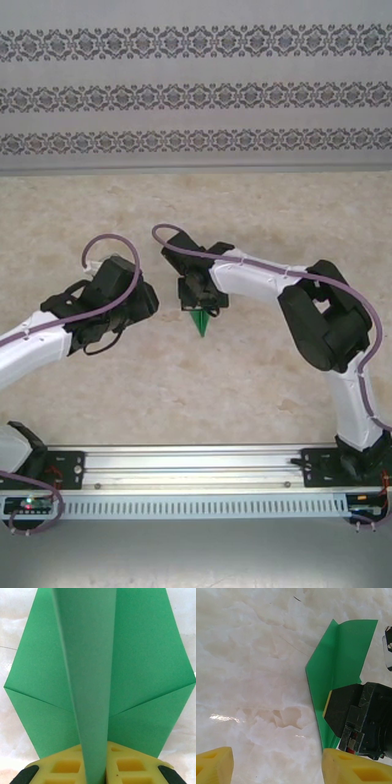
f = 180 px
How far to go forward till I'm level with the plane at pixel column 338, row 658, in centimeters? Roughly 18 centimeters.
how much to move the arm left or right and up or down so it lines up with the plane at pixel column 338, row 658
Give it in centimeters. Right 9 centimeters, up 0 centimeters.
